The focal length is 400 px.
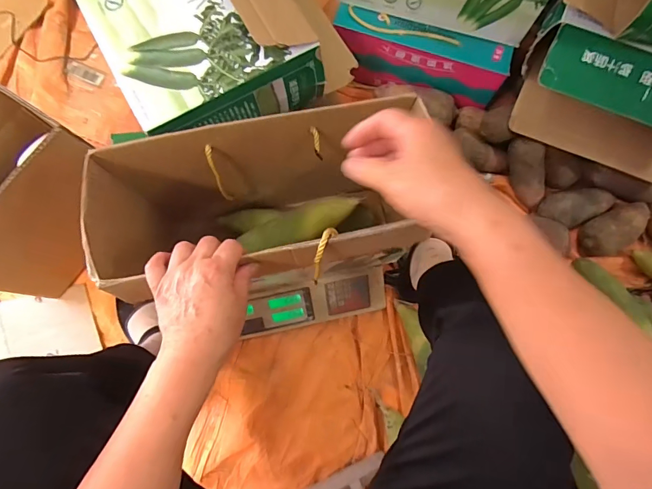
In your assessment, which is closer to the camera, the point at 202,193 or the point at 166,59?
the point at 166,59

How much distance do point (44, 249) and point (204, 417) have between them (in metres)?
0.383

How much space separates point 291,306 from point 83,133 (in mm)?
565

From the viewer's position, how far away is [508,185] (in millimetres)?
799

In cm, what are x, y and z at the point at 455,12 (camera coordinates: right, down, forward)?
(22.8, -40.9, 69.9)

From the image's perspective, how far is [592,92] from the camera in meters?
0.604

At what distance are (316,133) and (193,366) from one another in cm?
28.4

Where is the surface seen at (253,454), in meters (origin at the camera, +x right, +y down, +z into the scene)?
(-0.124, 0.356, 0.672)

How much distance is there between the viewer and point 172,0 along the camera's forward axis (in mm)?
564

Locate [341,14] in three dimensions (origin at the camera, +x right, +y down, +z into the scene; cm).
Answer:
(2.9, -43.0, 74.0)

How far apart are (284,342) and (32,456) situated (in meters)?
0.431

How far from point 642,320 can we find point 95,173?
860 mm

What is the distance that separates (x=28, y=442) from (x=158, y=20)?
1.748 feet

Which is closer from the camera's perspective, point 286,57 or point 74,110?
point 286,57

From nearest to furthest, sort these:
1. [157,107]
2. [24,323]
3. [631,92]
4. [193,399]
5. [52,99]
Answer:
[193,399] < [157,107] < [631,92] < [24,323] < [52,99]

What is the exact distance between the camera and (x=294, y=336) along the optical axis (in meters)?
0.715

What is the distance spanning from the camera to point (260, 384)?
682 millimetres

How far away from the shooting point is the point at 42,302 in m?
0.738

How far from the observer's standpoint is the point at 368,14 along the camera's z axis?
0.738 m

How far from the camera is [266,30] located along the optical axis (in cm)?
51.9

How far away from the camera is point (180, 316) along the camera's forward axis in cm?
33.8

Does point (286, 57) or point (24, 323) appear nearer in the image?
point (286, 57)

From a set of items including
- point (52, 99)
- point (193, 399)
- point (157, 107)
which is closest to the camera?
point (193, 399)
